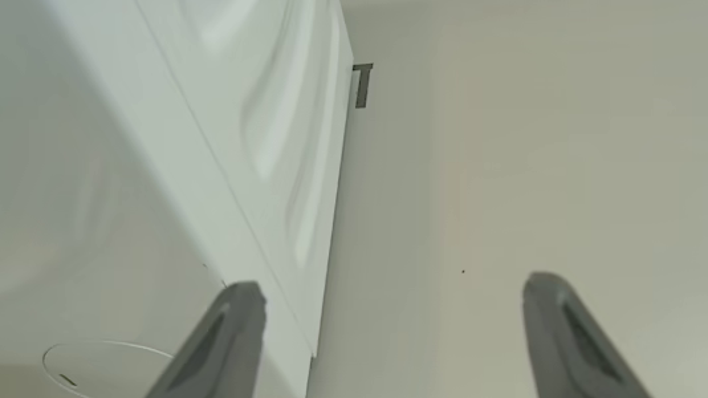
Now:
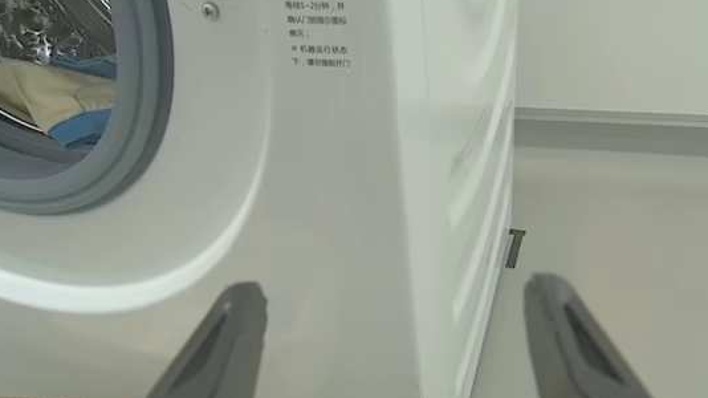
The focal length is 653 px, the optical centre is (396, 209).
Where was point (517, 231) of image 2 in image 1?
[363, 66]
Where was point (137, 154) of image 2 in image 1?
out of view
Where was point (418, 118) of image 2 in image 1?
out of view
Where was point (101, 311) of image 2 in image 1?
out of view
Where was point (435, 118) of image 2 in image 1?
out of view
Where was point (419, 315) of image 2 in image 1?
[164, 176]
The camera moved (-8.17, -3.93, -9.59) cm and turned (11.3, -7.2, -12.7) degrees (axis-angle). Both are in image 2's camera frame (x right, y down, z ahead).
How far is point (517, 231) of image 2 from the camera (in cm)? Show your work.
Match in image 1: (363, 66)
Lens distortion: small
With the camera's turn undone = (363, 66) rotated by (-11.3, 7.2, 12.7) degrees = (462, 201)
Parallax in x = 462 − 517 = -55 px
Pixels from centre = 462 − 396 = 66 px
Depth = (focal length × move right − pixels from centre × move ahead) / parallax = (653 × (-8.17) − 66 × (-9.59)) / (-55) = (-5335.01 − (-632.94)) / (-55) = -4702.07 / (-55) = 85.5 cm
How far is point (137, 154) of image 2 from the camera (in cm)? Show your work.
Match in image 1: out of view, so can't triangulate
Depth ≈ 39.8 cm
